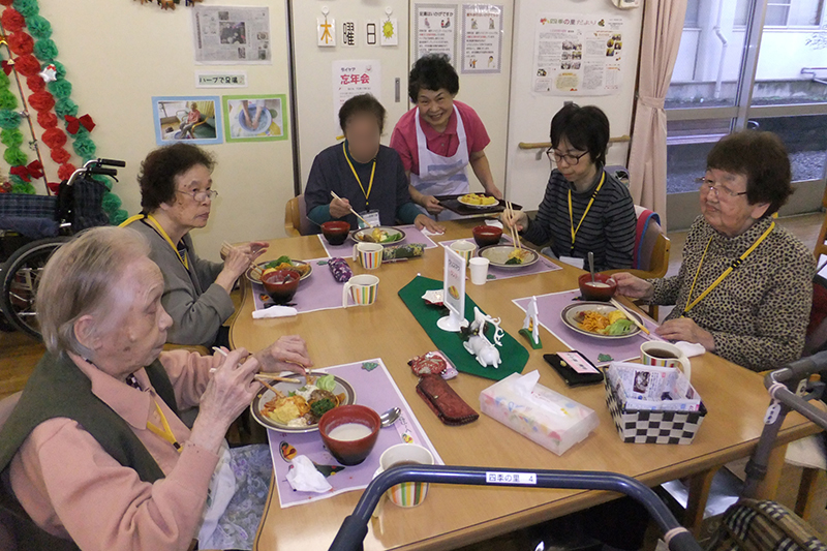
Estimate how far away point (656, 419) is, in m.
1.223
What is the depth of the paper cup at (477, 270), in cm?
208.8
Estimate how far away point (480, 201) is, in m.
2.824
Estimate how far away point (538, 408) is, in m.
1.268
